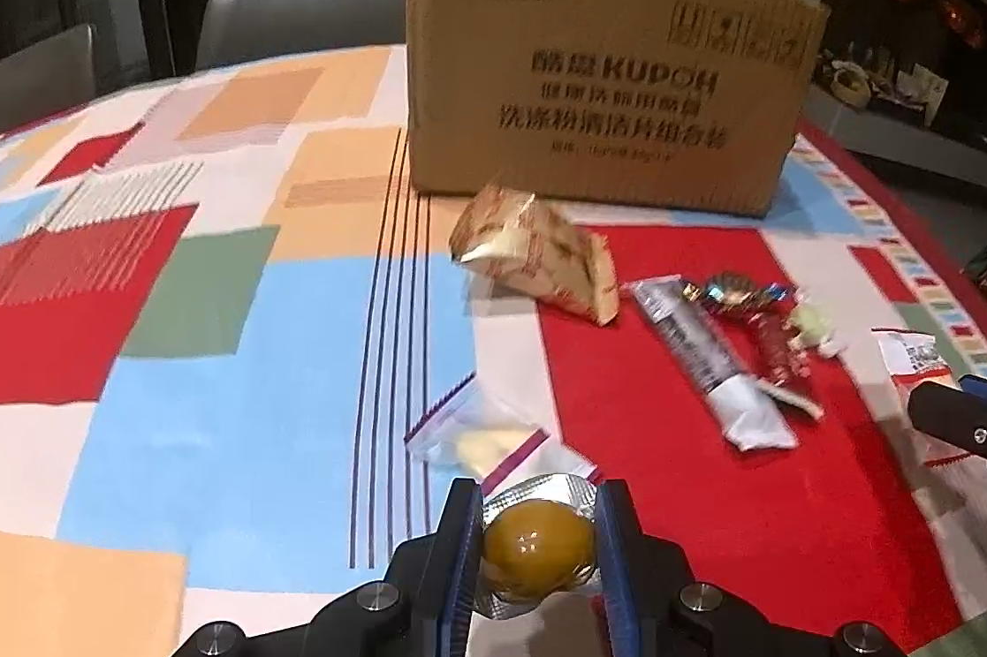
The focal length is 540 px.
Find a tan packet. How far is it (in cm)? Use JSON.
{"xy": [535, 249], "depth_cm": 24.1}
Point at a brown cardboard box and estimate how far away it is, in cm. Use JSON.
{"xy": [606, 77], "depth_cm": 26.4}
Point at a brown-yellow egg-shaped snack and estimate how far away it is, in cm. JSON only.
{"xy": [536, 543], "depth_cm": 11.7}
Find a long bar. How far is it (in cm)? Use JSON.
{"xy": [711, 366], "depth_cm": 22.5}
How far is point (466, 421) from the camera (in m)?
0.202
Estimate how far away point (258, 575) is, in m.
0.159
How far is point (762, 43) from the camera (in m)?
0.245
